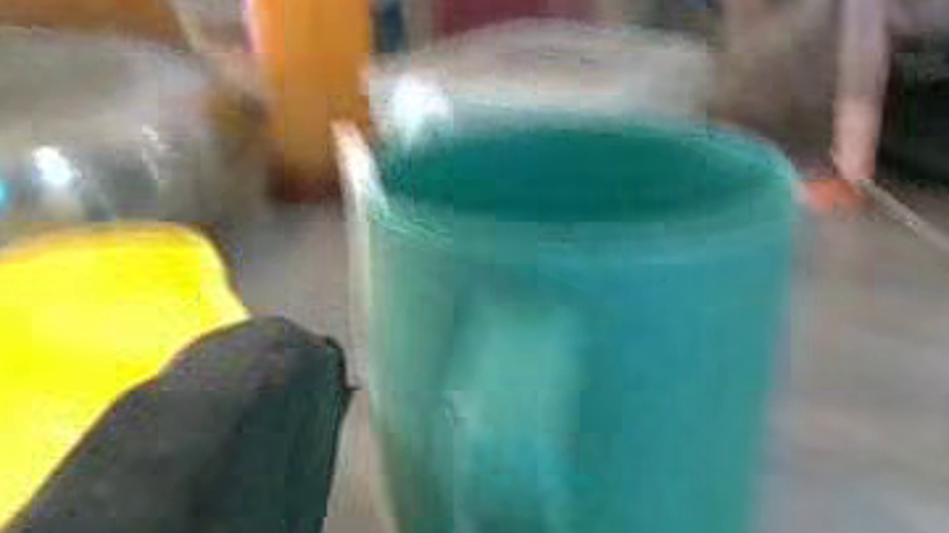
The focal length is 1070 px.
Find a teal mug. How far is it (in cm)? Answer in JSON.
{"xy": [568, 378], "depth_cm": 14.3}
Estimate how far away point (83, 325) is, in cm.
23.7
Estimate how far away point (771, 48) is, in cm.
46.4
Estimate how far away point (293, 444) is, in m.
0.086
